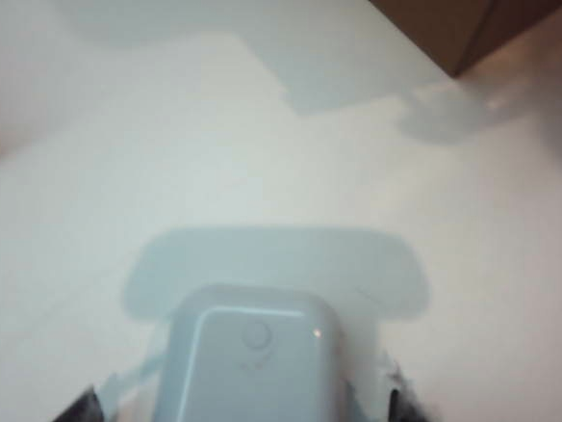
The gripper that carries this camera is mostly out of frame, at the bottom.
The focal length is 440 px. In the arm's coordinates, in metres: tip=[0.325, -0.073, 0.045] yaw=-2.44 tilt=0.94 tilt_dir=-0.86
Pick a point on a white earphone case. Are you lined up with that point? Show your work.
White earphone case: at (248, 386)
Spot straight below the gripper: (243, 407)
Gap right in the image: about 0.001 m
Gap up in the image: about 0.004 m
Image right, in the arm's axes = (cos(yaw), sin(yaw)) = (cos(-2.44), sin(-2.44)) = (-0.764, -0.645)
Image up, in the arm's axes = (-sin(yaw), cos(yaw)) = (0.645, -0.764)
Move = gap right * image right + gap up * image up = 0.001 * (-0.764, -0.645) + 0.004 * (0.645, -0.764) = (0.002, -0.004) m
Goal = tip + move = (0.325, -0.073) + (0.002, -0.004) = (0.327, -0.077) m
Distance to move = sqrt(0.002^2 + (-0.004)^2) = 0.004 m
Lined up (within 0.02 m)? 0.004 < 0.02, so yes
